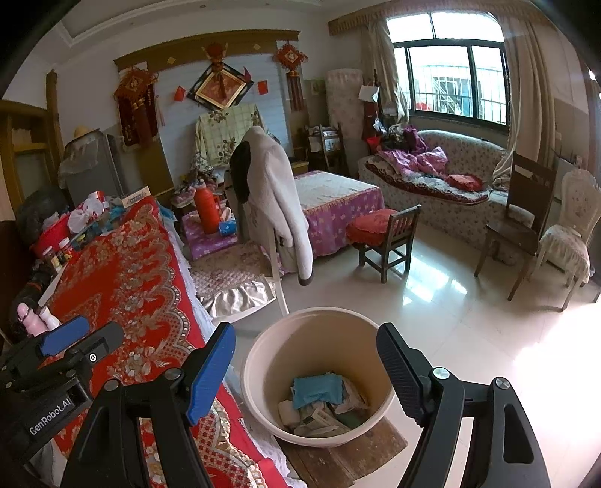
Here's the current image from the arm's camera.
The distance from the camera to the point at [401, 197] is 2.12 m.
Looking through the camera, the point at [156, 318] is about 0.41 m away.
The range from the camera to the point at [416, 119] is 2.50 m.
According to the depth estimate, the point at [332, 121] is 2.95 m from the camera.
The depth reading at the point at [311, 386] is 0.50 m.
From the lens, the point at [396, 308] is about 1.31 m away.
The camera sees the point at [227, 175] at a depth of 1.02 m.
